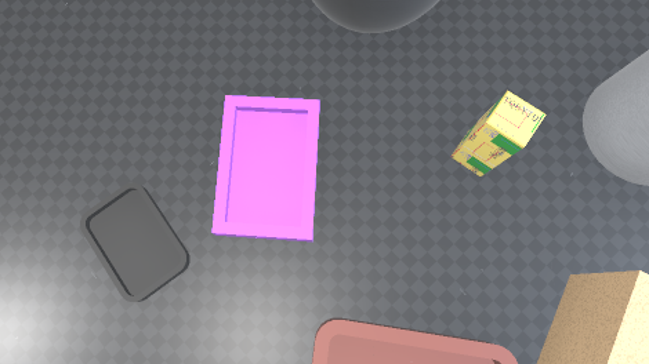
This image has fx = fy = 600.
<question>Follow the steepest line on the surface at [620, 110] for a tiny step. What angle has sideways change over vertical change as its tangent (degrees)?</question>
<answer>0</answer>
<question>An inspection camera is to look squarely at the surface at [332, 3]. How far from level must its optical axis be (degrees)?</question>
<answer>5</answer>
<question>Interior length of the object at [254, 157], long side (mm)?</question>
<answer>80</answer>
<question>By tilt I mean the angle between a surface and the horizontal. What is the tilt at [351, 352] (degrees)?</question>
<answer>0</answer>
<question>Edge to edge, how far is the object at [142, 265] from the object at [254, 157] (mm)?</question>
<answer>22</answer>
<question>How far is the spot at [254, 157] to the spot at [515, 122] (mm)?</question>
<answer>172</answer>
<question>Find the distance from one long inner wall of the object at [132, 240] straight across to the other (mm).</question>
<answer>43</answer>
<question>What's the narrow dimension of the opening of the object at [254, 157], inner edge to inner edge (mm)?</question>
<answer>50</answer>
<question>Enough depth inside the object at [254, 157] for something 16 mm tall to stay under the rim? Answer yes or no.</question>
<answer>no</answer>
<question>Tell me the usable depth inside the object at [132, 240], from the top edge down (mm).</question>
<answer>8</answer>
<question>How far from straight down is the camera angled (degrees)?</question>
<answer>10</answer>
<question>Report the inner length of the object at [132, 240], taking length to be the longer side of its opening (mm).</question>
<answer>64</answer>
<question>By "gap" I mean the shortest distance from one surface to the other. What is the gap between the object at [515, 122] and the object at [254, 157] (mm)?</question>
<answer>92</answer>
